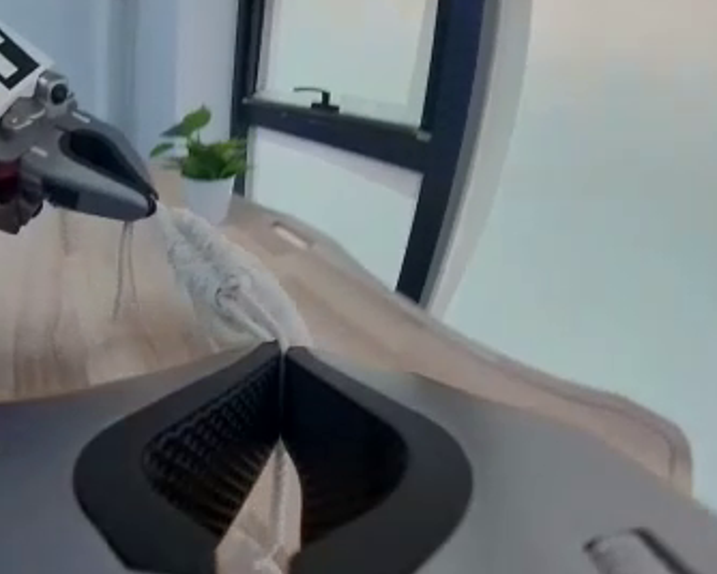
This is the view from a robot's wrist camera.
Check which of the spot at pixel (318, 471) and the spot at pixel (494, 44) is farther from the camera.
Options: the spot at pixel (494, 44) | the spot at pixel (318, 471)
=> the spot at pixel (494, 44)
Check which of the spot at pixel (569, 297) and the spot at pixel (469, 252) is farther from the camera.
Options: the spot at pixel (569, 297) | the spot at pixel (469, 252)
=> the spot at pixel (469, 252)
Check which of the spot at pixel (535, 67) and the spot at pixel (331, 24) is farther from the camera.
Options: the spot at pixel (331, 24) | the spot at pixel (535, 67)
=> the spot at pixel (331, 24)
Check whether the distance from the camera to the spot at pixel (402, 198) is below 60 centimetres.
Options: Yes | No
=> No
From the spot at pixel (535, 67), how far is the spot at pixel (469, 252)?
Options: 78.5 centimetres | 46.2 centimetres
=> 46.2 centimetres
